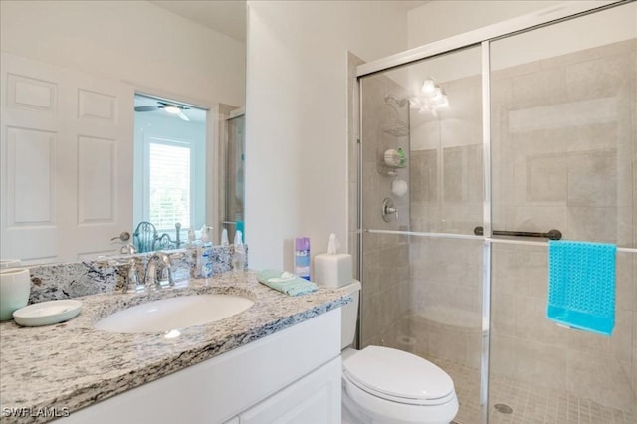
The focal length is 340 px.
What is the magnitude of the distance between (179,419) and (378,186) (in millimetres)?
1735

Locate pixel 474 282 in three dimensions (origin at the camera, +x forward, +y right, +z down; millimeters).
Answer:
(2096, 971, 438)

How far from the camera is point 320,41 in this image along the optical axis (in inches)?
69.7

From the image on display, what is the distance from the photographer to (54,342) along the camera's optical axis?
0.65m

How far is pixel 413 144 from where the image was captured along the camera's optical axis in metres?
2.22

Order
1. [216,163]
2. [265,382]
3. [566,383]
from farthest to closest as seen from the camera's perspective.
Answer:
[566,383] → [216,163] → [265,382]

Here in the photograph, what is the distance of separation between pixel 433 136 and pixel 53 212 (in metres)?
1.99

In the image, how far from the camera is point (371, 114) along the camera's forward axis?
2086mm

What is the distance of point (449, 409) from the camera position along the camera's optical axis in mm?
1228

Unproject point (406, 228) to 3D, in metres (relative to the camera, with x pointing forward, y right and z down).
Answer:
(2.17, 0.57, 0.11)

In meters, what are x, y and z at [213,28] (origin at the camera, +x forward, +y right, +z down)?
(1.31, -0.41, -0.71)

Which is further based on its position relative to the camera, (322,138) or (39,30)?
(322,138)

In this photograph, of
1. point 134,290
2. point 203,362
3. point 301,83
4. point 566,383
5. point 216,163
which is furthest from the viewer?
point 566,383

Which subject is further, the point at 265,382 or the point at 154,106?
the point at 154,106

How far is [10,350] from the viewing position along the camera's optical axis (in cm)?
61

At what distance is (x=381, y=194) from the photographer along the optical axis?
215 centimetres

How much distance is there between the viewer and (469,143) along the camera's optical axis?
2.00 m

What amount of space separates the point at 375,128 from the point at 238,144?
103cm

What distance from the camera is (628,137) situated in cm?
169

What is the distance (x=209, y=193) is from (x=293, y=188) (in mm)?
424

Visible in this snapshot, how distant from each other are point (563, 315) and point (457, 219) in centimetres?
79

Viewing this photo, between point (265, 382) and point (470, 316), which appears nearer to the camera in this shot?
point (265, 382)

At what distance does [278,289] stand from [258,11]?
116cm
